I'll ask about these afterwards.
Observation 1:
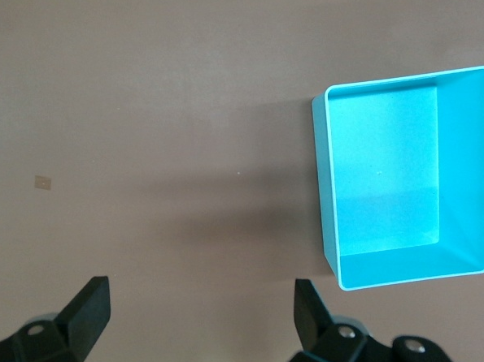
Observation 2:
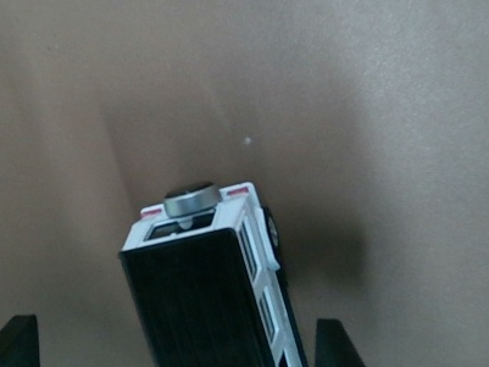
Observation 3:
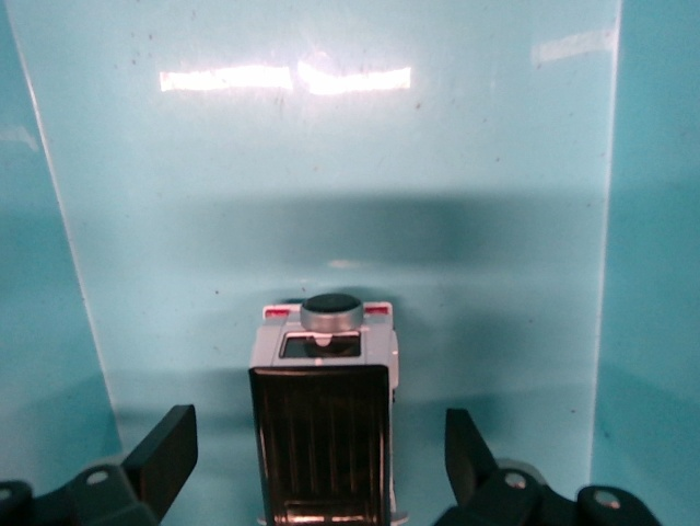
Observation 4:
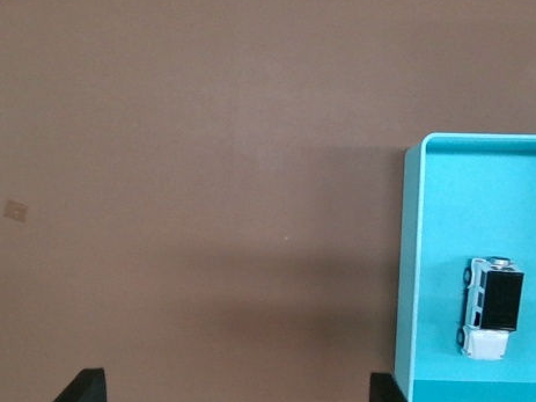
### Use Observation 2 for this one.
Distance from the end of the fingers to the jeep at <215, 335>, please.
0.021 m

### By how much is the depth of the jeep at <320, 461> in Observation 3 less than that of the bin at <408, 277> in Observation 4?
0.371 m

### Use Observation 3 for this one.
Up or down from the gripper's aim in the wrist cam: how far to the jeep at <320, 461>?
down: 0.001 m

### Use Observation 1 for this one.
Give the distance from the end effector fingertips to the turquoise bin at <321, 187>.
0.424 m

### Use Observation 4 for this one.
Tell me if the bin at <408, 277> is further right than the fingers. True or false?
true

